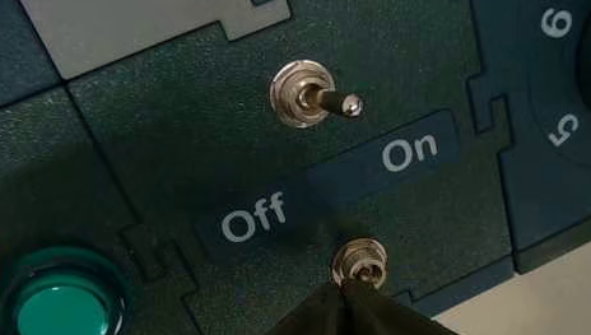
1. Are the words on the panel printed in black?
No, they're white.
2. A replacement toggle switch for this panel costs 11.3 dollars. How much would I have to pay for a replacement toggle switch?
11.3 dollars
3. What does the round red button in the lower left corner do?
The round button in the lower left is green, not red, and its purpose isn't shown.
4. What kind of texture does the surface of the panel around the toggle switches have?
Grainy
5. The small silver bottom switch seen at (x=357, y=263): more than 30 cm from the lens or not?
nope
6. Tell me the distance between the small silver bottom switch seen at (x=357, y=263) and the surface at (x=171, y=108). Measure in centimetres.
6.7 cm
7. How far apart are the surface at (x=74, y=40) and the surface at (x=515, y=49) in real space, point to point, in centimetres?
11.3 cm
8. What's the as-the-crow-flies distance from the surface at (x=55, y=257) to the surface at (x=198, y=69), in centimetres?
5.7 cm
